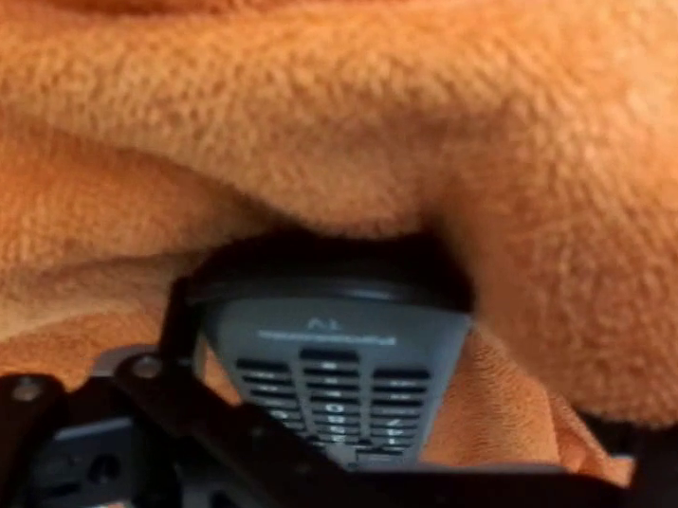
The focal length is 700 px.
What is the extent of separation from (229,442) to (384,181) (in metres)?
0.045

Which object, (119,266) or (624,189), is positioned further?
(119,266)

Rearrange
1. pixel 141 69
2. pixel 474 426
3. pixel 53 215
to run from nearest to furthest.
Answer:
pixel 141 69, pixel 53 215, pixel 474 426

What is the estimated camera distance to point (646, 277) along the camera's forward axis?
0.096 m

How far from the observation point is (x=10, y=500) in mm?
84

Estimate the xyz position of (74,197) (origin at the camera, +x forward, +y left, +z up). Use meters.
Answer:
(0.112, 0.044, 0.009)

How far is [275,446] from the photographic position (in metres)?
0.092

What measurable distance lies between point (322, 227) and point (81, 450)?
0.053 meters

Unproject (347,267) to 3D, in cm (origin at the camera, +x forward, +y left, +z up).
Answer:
(11.9, -0.1, -0.2)

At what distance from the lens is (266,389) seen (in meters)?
0.148

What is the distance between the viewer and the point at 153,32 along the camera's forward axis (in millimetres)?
91

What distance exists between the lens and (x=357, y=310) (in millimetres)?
121

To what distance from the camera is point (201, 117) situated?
93mm

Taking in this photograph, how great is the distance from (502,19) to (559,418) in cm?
19.5

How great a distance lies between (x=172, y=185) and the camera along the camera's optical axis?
0.111 meters

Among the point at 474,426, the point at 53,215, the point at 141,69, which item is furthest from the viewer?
the point at 474,426

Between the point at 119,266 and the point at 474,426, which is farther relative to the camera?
the point at 474,426

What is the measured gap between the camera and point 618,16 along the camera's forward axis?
0.308ft

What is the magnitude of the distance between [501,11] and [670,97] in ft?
0.077

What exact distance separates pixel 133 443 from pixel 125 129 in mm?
52

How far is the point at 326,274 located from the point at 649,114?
52 millimetres

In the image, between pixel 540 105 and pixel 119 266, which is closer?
pixel 540 105

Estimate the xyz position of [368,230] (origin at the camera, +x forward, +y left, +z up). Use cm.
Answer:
(11.7, -0.5, 0.4)
